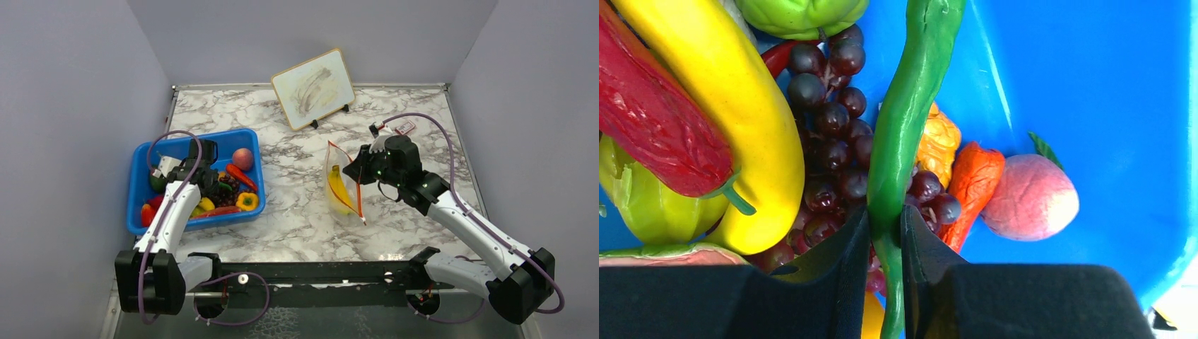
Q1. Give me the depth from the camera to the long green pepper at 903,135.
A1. 11.6cm.

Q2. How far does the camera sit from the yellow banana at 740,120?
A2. 12.0cm.

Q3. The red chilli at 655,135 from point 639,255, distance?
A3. 6.0cm.

